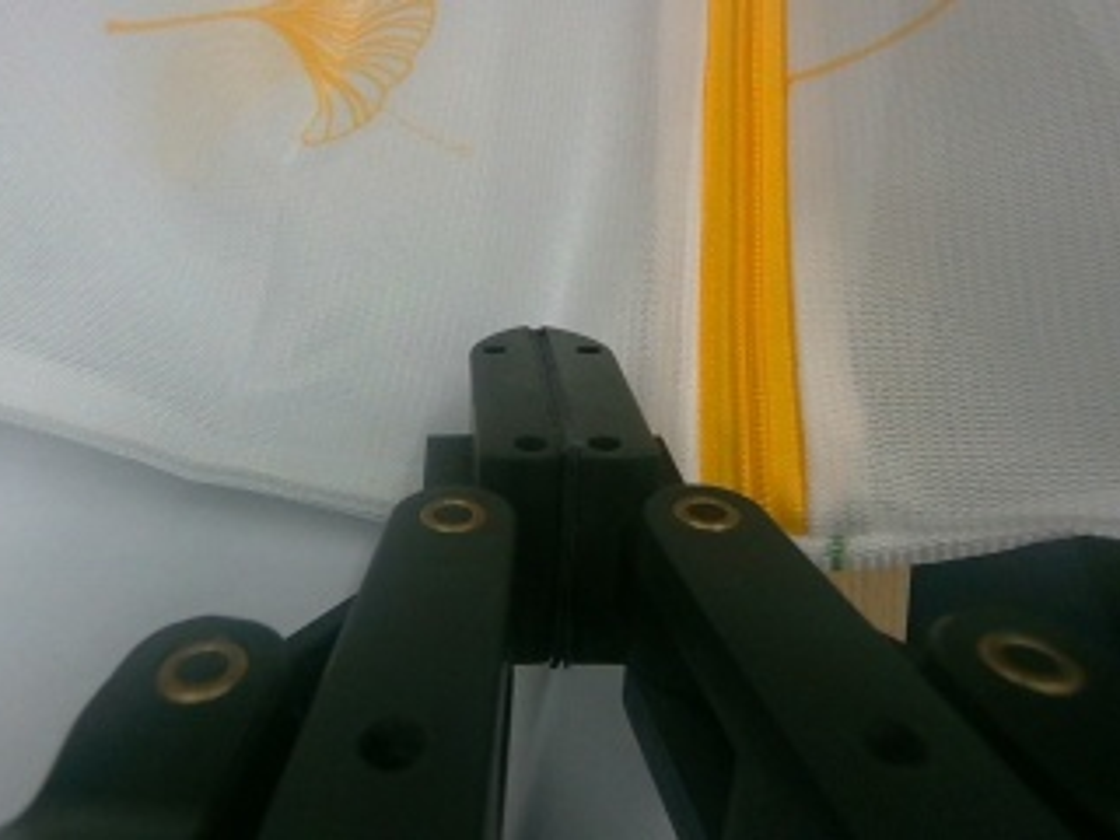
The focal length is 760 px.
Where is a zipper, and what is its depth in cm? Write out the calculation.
Position in the image: (747, 264)
Endpoints: (698, 267), (792, 267)
Size in pixels = 792 - 698 = 94 px
Physical size ≈ 1.3 cm
Distance = focal length · physical size / size in pixels = 760 · 1.3 / 94 = 10.5 cm
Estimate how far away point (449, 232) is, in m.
0.119
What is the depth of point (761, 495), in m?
0.092
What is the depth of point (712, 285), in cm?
10.4
